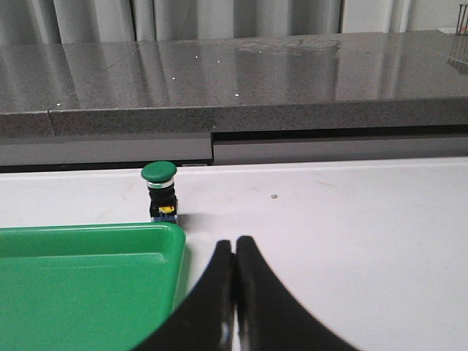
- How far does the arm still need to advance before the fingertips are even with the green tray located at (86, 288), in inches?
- The green tray located at (86, 288): 7.3 in.
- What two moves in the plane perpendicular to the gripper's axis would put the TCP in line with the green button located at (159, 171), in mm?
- Move the gripper 83 mm left and 70 mm down.
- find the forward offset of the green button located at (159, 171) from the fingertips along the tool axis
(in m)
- Looks like 0.265 m.
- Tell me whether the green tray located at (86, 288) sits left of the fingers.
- Yes.
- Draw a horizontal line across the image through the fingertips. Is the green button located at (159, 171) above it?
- Yes.
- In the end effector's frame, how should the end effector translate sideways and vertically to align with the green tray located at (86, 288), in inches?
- Aligning the claw with the green tray located at (86, 288) in the end effector's frame takes 5.6 in left and 6.3 in down.
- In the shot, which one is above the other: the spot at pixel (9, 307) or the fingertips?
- In the shot, the fingertips are above the spot at pixel (9, 307).
